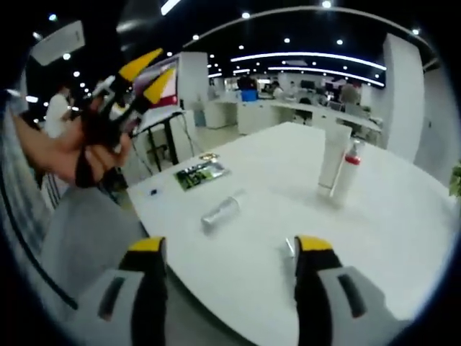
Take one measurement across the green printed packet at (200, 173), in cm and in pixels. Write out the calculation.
Physical size ≈ 15.3 cm
Opposite edges: (178, 182), (222, 165)
Size in pixels = √((222 − 178)² + (182 − 165)²) = 47 px
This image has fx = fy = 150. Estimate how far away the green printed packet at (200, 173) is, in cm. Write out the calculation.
Depth = focal length × physical size ÷ size in pixels = 150 × 15.3 ÷ 47 = 48.8 cm
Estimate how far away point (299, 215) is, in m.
0.288
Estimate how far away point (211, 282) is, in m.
0.182
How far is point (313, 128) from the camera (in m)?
0.931
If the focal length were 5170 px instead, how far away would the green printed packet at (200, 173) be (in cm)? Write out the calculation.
Depth = focal length × physical size ÷ size in pixels = 5170 × 15.3 ÷ 47 = 1683.0 cm
